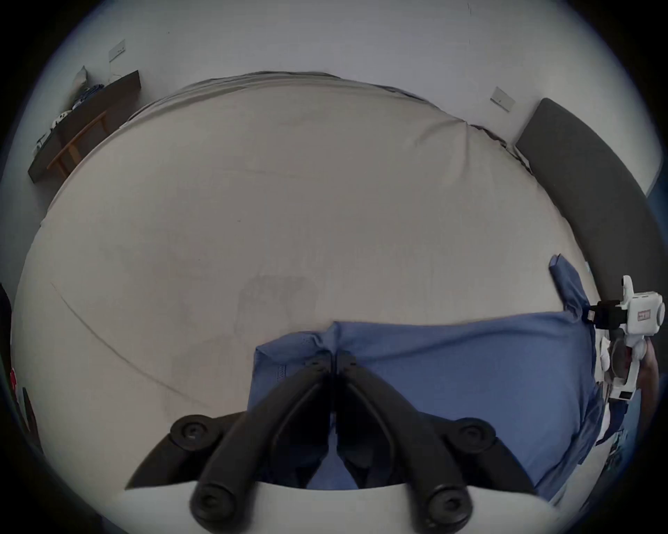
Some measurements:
> What's the length of the vector from pixel <305, 280> to pixel <363, 205>? Report lengths in cm.
10.1
> Which is at a greater distance from the camera, pixel <305, 280> or pixel <363, 205>?
pixel <363, 205>
> Not the pixel distance, the real one: how far is pixel <445, 244> from pixel <197, 163>? Report lengths in cm.
31.8
> Camera-to-pixel <314, 196> range? Report lengths in cm.
18.9
> Straight-line distance, pixel <314, 196> to pixel <446, 285>? Report lengths in cm.
15.4
> how about pixel <445, 244>, is it farther than 8 cm from the camera
Yes.
> Quick one: depth of pixel <197, 163>? Report lengths in cm.
19.5
> Is pixel <189, 213> at less than 10 cm from the camera?
No.
